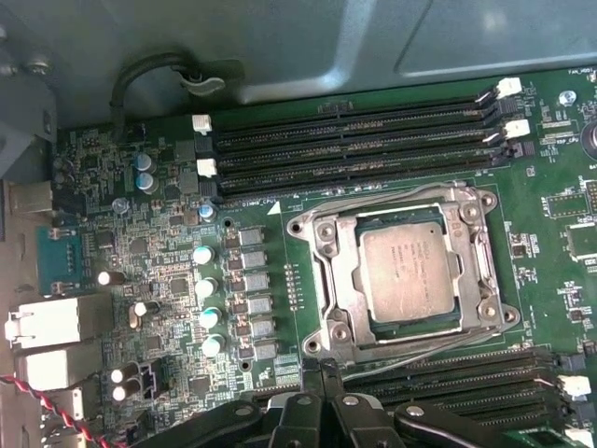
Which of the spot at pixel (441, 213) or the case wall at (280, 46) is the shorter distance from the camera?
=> The case wall at (280, 46)
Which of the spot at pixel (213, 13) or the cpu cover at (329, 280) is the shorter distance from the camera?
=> The spot at pixel (213, 13)
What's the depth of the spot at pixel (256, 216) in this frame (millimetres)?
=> About 176 mm
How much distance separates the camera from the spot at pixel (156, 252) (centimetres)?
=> About 17.4 cm
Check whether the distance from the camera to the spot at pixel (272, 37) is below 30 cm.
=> Yes
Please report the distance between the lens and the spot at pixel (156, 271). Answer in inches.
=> About 6.8 in
